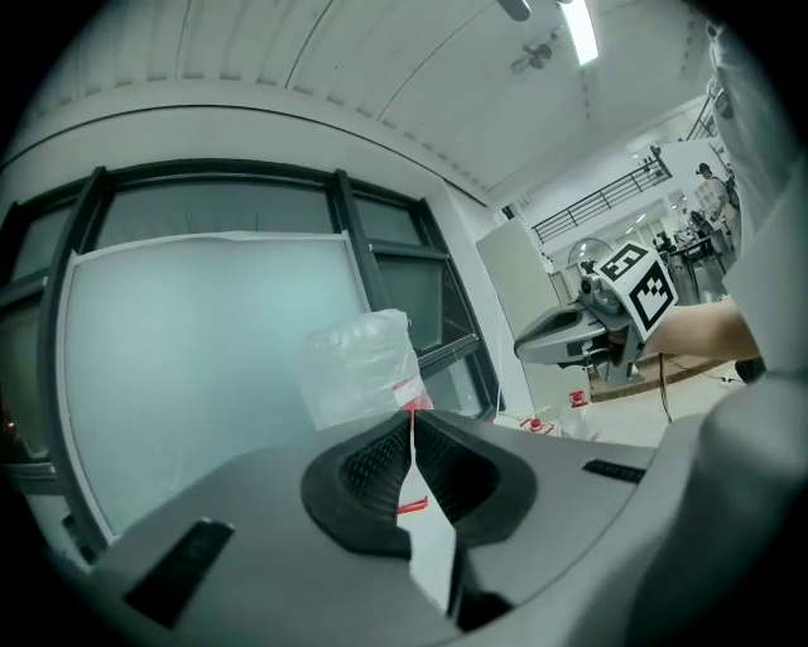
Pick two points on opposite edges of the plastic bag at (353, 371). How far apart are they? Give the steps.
Physical span ≈ 23.5 cm
Edges: (300, 385), (415, 357)
Apparent span = √((415 − 300)² + (385 − 357)²) = 118 px
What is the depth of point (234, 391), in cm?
56.3
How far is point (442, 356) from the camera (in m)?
1.260
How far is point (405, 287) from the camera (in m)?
1.340
